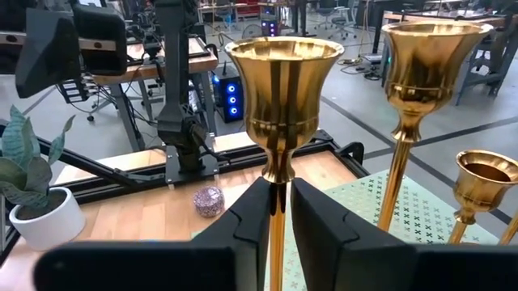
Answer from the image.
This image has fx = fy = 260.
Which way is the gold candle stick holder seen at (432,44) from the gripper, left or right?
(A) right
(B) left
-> A
